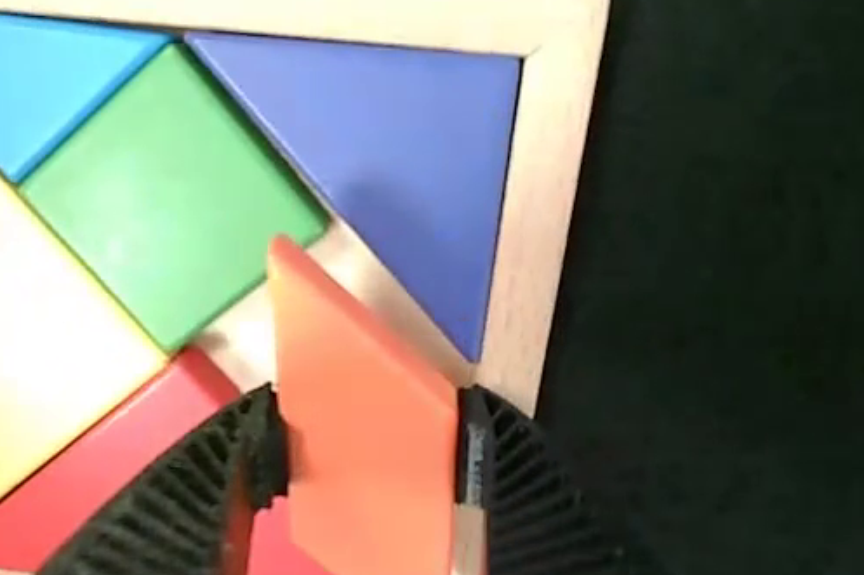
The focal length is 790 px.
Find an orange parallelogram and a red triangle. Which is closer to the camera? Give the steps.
Orange parallelogram: at (362, 494), depth ≈ 12.5 cm
Red triangle: at (112, 462), depth ≈ 14.6 cm
Depths: 12.5 < 14.6
Closer to the camera: orange parallelogram
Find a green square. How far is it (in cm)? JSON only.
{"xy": [171, 193], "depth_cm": 12.8}
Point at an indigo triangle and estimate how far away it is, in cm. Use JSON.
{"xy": [379, 131], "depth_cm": 12.1}
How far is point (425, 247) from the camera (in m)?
0.13
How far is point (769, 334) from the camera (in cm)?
13.3
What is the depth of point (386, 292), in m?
0.13
